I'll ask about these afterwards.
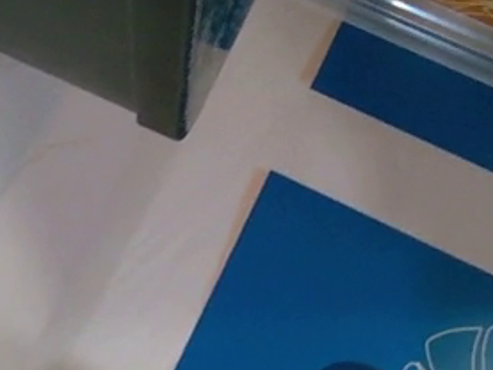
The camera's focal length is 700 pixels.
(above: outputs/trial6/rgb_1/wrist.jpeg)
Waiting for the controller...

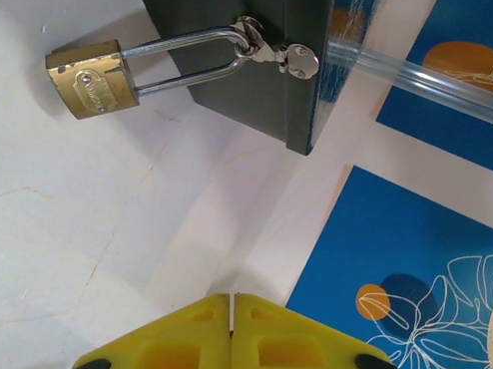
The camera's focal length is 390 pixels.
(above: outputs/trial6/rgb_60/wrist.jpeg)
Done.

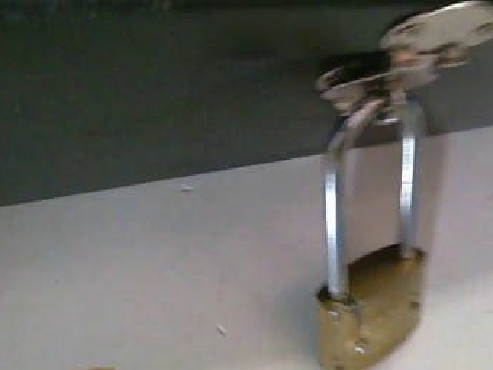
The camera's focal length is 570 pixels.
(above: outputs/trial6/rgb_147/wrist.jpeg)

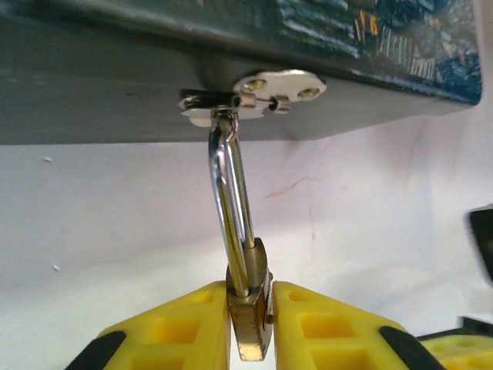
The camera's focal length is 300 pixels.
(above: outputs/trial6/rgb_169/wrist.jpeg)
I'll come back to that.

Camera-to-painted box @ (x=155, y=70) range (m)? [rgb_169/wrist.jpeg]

It's 0.046m away.

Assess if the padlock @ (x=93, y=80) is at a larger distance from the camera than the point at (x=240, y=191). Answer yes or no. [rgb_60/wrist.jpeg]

No.

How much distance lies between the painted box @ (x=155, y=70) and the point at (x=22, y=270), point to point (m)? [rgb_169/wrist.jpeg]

~0.085m

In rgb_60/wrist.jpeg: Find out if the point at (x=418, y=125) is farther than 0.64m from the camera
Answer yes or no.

Yes.

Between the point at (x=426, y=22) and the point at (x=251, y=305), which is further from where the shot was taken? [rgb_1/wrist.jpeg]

Looks like the point at (x=426, y=22).

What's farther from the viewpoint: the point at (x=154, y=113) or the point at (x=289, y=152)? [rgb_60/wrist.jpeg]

Probably the point at (x=289, y=152).

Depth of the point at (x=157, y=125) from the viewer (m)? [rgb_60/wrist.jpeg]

0.233m or so.

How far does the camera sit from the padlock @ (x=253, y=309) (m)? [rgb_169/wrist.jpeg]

0.077m from the camera.

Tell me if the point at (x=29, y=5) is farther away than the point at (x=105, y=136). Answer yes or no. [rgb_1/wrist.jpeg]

No.

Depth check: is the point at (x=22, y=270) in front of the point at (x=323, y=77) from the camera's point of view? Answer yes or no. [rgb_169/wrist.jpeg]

No.

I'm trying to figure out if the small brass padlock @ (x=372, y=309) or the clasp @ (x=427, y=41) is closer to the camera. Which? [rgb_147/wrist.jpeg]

The clasp, I think.

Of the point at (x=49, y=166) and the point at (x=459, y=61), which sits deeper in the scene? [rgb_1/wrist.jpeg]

The point at (x=459, y=61), it's more distant.

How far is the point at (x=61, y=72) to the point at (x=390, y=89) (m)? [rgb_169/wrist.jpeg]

Looks like 0.069m.

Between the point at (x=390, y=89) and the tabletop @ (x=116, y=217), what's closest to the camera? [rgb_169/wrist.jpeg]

The point at (x=390, y=89) is closest.

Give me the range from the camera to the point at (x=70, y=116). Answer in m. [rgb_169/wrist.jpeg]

I'd say 0.069m.

